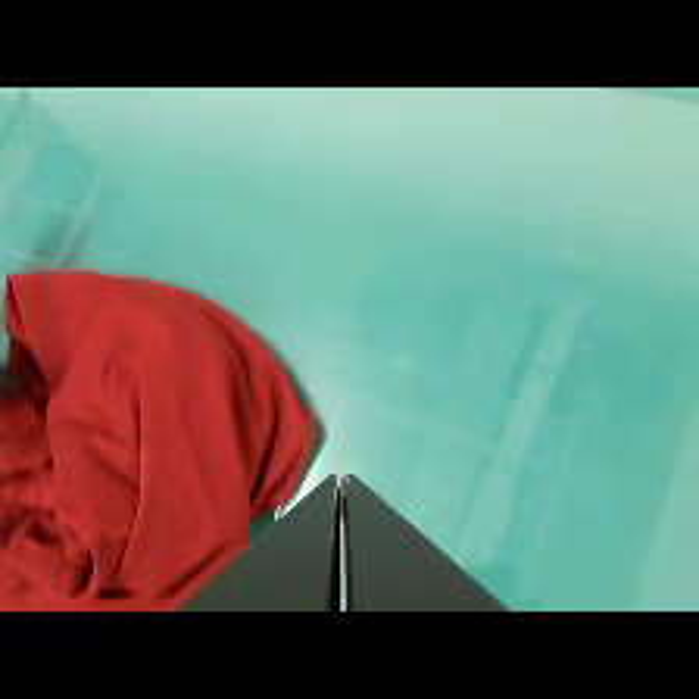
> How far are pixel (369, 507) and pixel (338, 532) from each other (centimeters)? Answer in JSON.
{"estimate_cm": 0.8}
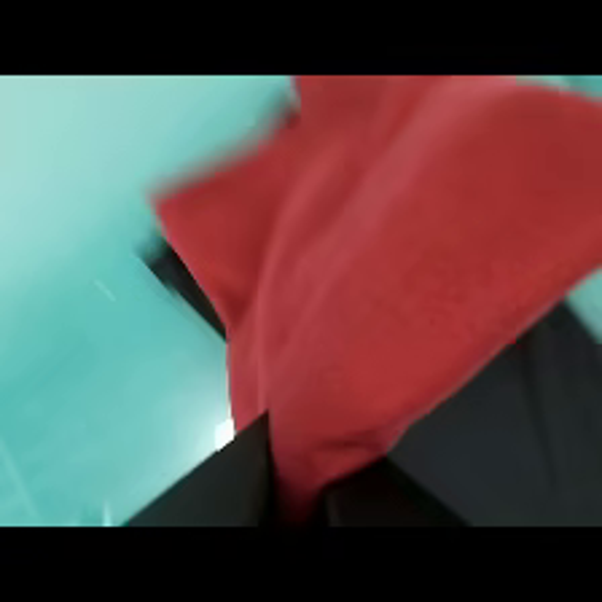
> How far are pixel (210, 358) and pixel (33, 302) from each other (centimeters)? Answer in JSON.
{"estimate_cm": 14.5}
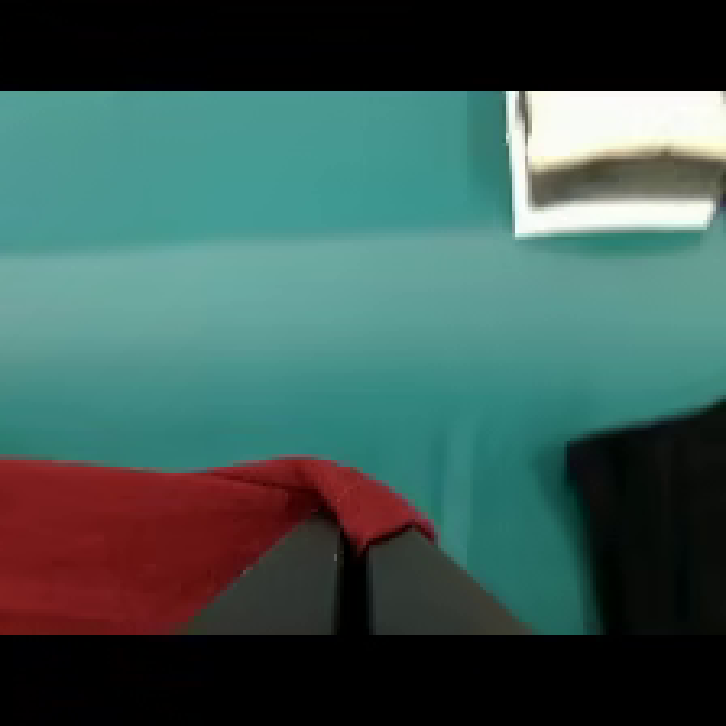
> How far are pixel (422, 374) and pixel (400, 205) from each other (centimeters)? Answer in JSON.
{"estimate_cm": 18.1}
